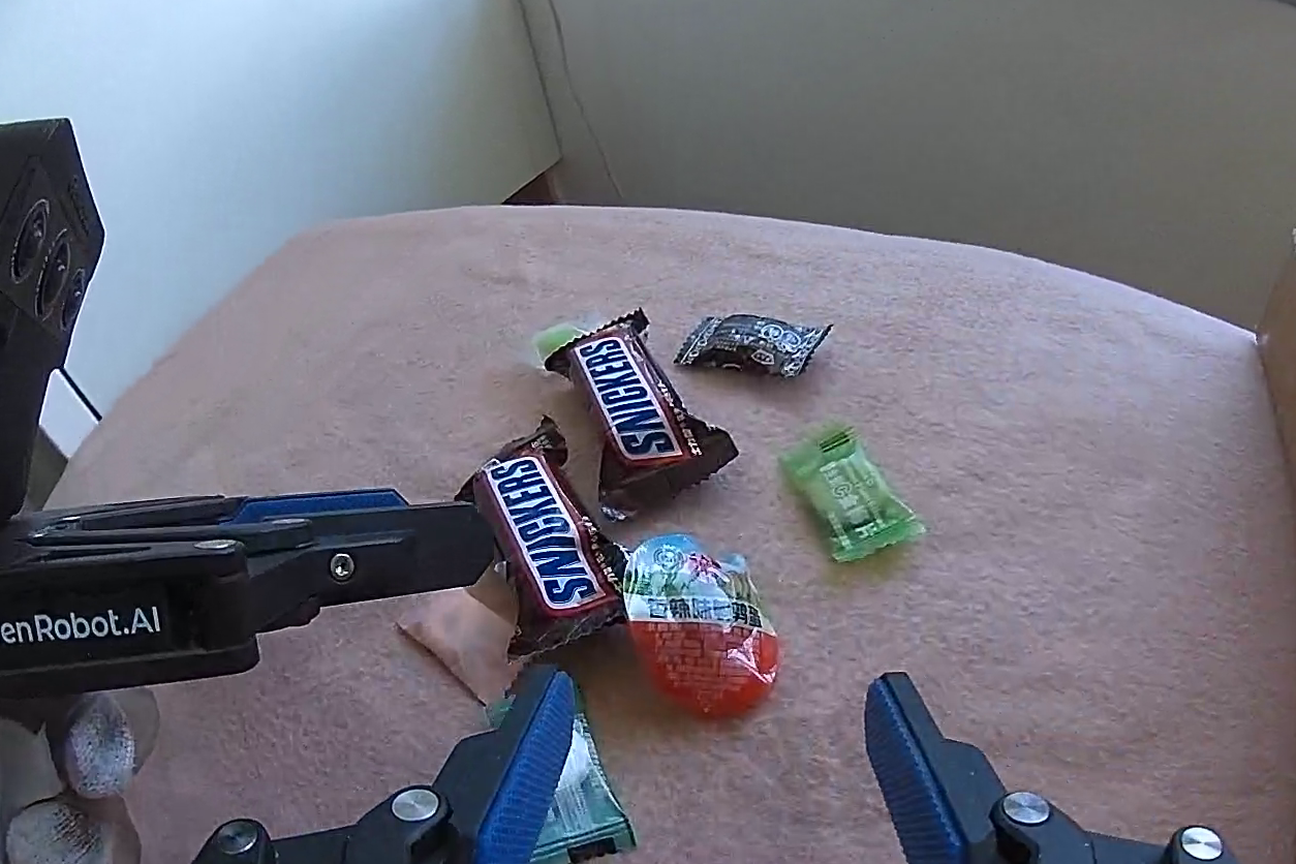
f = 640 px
measured depth of the green wrapper @ 832,471:
0.177m.
the green wrapper @ 832,471 grip opening:
0.021m.
